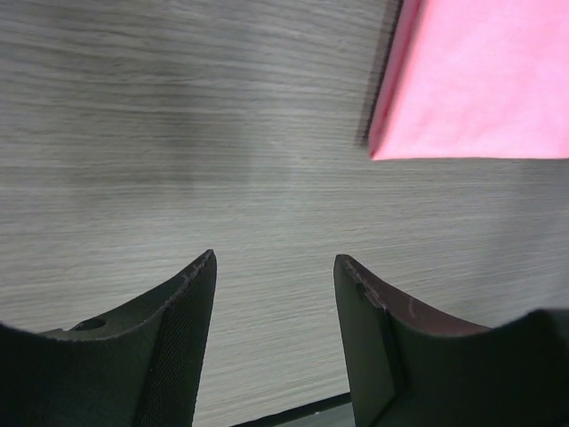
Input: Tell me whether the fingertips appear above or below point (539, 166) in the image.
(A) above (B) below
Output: B
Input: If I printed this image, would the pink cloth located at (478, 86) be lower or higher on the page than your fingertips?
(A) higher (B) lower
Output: A
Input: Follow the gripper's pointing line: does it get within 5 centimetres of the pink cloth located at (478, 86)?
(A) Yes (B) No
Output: B
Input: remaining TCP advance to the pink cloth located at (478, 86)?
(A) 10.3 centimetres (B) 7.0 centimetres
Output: A
